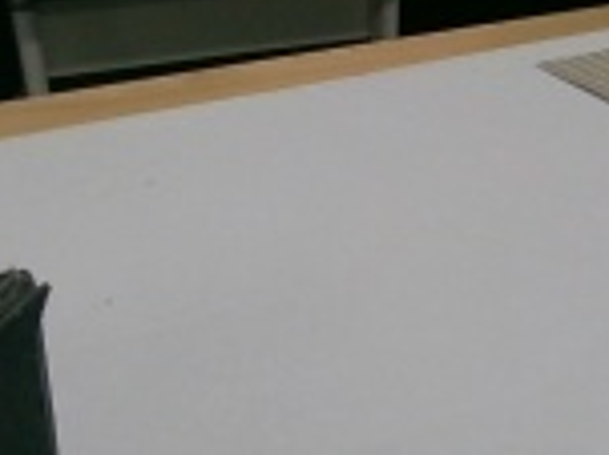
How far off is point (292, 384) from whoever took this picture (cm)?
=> ~27.2 cm
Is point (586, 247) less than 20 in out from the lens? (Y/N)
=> Y
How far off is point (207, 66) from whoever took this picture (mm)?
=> ~1826 mm
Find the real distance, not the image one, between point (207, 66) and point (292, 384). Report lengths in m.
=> ~1.610 m
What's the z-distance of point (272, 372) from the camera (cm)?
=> ~27.7 cm
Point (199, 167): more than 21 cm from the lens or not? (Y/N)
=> Y
